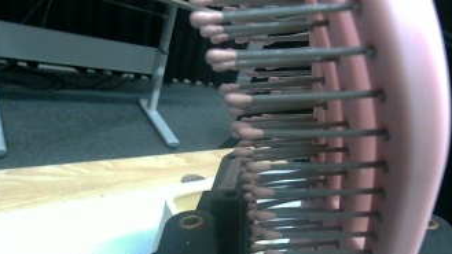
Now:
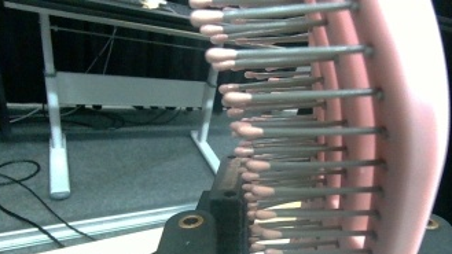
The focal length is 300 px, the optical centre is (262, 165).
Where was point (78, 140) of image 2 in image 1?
[12, 99]
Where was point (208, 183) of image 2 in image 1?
[158, 150]
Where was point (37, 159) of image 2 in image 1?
out of view
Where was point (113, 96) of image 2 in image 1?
[52, 54]
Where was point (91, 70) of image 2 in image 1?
[27, 21]
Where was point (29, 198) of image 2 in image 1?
out of view
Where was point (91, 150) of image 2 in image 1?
[28, 110]
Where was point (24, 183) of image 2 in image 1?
out of view
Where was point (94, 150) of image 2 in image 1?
[31, 110]
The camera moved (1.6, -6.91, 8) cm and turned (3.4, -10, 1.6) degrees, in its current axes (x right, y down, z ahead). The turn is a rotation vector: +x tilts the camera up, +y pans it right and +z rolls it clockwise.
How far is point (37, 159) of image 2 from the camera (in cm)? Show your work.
In image 1: out of view, so can't triangulate
Depth ≈ 135.7 cm
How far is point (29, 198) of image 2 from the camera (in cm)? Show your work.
In image 1: out of view, so can't triangulate
Depth ≈ 117.1 cm
